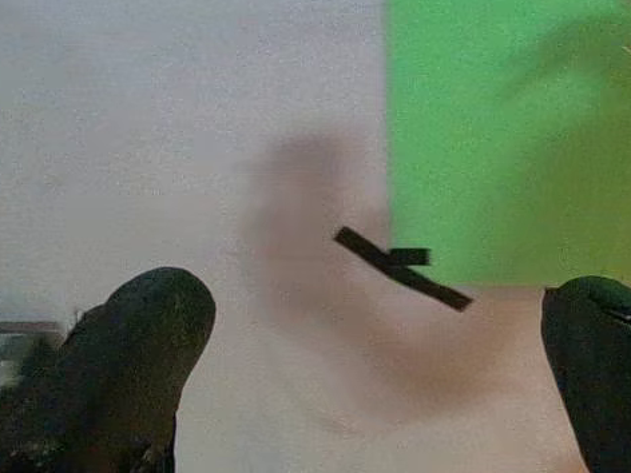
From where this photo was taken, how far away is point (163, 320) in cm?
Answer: 8.4 cm
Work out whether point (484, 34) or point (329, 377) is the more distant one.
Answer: point (329, 377)
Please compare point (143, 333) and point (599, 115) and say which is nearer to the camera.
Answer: point (143, 333)
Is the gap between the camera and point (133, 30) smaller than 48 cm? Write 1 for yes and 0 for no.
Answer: 1
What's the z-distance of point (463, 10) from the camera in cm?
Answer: 30.7 cm
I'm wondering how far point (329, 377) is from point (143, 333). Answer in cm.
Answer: 43.7 cm
